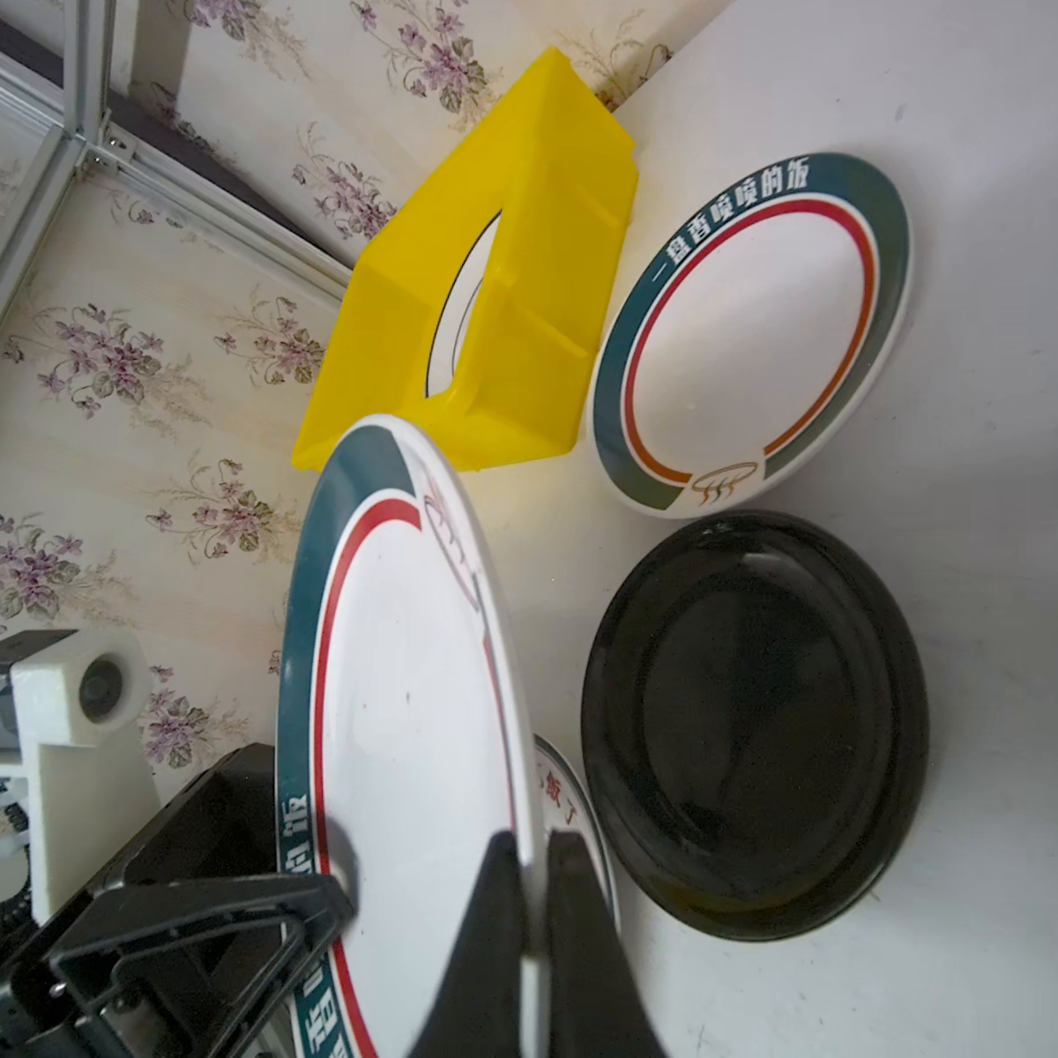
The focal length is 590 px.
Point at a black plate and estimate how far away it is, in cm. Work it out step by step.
Location: (756, 718)
Edges: (582, 725), (927, 725)
Apparent span = 927 − 582 = 345 px
Physical span ≈ 14.2 cm
Distance = focal length × physical span ÷ apparent span = 590 × 14.2 ÷ 345 = 24.3 cm
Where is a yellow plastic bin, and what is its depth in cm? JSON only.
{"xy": [539, 170], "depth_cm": 36.0}
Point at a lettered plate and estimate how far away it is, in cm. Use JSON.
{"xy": [756, 324], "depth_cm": 29.5}
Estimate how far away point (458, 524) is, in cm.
10.3
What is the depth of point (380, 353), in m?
0.659
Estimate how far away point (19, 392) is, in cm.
60.2
